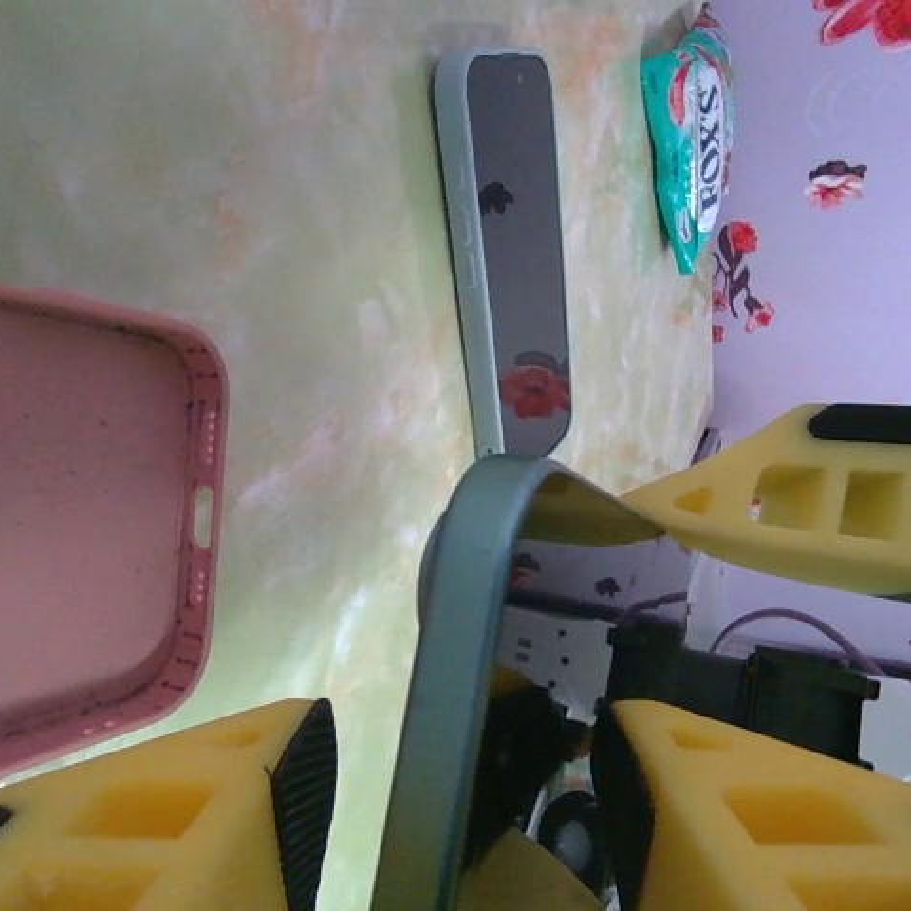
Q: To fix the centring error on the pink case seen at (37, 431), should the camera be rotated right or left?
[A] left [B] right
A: A
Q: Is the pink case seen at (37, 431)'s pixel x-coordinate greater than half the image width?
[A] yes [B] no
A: B
